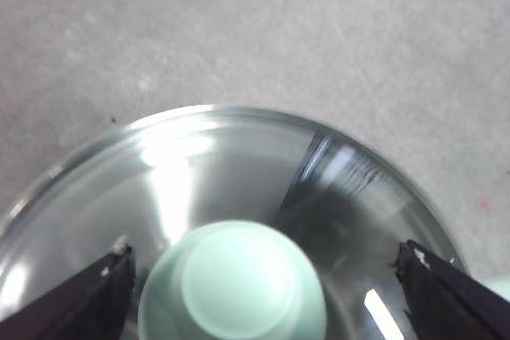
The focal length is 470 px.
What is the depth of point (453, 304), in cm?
9.1
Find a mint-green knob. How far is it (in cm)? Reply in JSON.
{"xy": [233, 319], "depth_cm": 10.5}
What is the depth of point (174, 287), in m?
0.111
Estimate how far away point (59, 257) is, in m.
0.156
